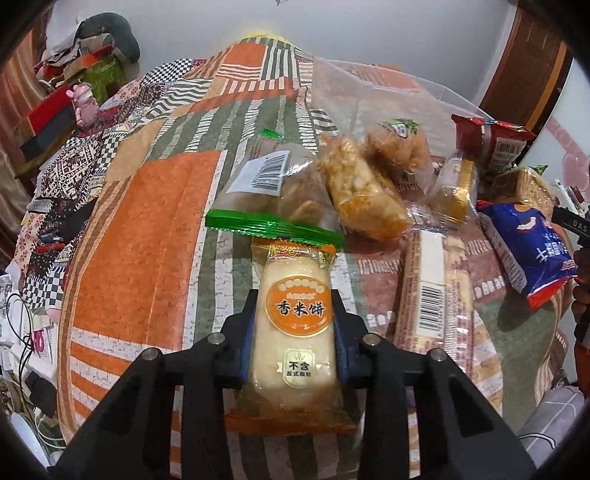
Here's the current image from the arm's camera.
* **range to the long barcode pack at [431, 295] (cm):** 9.8
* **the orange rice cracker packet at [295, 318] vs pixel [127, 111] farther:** pixel [127, 111]
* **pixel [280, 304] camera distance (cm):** 9.5
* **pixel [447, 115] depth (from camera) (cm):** 18.3
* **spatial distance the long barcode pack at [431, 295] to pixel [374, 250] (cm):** 5.5
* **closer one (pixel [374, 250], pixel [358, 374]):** pixel [358, 374]
